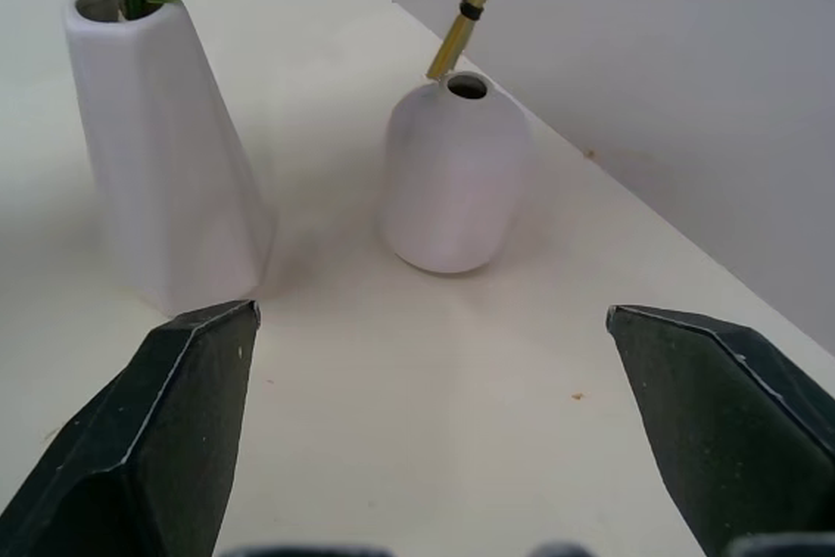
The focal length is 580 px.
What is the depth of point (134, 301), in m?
0.290
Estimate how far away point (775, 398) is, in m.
0.064
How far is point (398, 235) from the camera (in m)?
0.307
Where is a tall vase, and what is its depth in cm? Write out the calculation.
Location: (187, 217)
Edges: (92, 173), (228, 116)
Apparent span = sqrt((228 - 92)^2 + (173 - 116)^2) = 147 px
True span ≈ 5.9 cm
Distance from the camera = focal length * true span / apparent span = 580 * 5.9 / 147 = 23.3 cm
